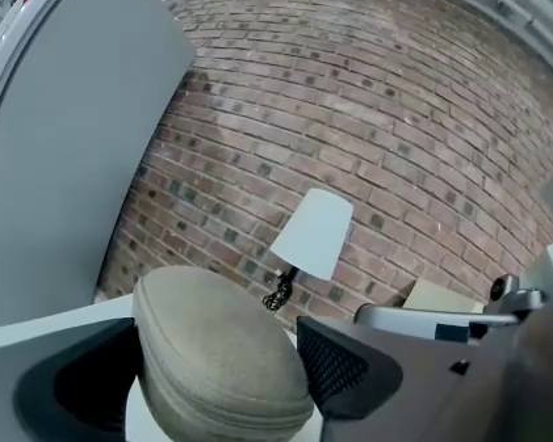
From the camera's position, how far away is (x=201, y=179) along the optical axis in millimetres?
640

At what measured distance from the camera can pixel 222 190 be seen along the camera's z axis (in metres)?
0.63

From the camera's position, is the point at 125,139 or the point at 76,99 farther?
the point at 125,139

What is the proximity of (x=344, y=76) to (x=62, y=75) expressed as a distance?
825 mm

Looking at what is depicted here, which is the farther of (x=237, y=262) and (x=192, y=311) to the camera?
(x=237, y=262)

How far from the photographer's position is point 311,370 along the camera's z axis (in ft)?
0.26

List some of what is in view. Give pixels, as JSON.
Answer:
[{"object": "case", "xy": [218, 333]}]

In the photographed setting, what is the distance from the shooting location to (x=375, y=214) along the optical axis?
1.899ft

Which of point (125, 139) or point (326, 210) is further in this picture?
point (125, 139)

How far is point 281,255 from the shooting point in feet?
1.41

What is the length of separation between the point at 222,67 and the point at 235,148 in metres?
0.38

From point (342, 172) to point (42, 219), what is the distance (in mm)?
888

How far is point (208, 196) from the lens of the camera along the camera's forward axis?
2.082ft

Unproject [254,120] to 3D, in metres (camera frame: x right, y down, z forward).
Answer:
(-0.063, -0.342, 0.631)

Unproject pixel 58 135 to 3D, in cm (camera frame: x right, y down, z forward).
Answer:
(-52.5, -22.5, 28.4)

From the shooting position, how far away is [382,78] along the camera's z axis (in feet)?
1.94

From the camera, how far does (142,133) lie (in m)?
0.55

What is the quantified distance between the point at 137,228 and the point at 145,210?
0.09 metres
